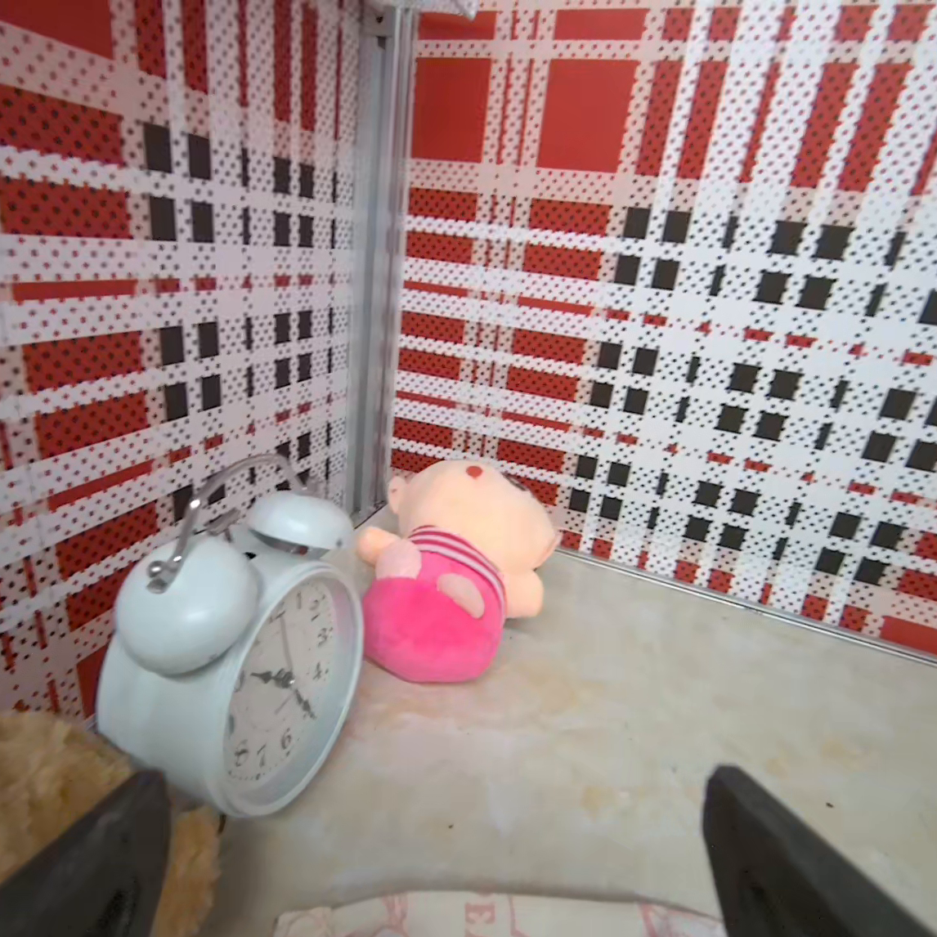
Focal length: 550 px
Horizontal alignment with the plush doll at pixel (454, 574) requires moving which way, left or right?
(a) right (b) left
(a) right
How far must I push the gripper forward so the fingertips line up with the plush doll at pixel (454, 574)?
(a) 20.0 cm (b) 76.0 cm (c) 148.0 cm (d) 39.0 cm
(a) 20.0 cm
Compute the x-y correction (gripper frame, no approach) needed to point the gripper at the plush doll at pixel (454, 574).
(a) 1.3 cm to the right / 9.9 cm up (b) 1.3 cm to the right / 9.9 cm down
(b) 1.3 cm to the right / 9.9 cm down
